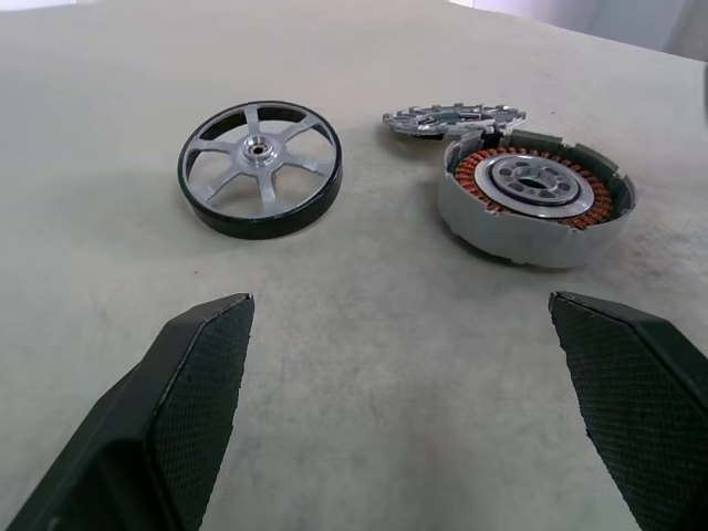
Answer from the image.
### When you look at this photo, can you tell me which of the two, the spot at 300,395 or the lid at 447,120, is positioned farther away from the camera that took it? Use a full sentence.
Between the lid at 447,120 and the spot at 300,395, the one that lies farther from the camera is the lid at 447,120.

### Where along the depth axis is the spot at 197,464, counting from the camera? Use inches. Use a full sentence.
The image puts the spot at 197,464 at a depth of 2.7 inches.

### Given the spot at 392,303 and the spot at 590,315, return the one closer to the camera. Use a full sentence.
The nearer to the camera, of the spot at 392,303 and the spot at 590,315, is the spot at 590,315.

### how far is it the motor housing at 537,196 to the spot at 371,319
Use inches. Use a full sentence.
The distance from the motor housing at 537,196 to the spot at 371,319 is 3.6 inches.

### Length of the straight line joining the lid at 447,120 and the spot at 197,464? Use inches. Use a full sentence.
The distance of the lid at 447,120 from the spot at 197,464 is about 9.1 inches.

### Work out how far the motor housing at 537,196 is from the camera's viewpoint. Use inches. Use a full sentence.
In this image, the depth of the motor housing at 537,196 is roughly 7.3 inches.

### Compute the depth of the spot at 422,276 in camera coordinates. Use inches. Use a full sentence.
Measured from the camera, the spot at 422,276 is 7.2 inches away.

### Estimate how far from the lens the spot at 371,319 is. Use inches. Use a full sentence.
From the viewpoint of this photo, the spot at 371,319 is 6.4 inches away.

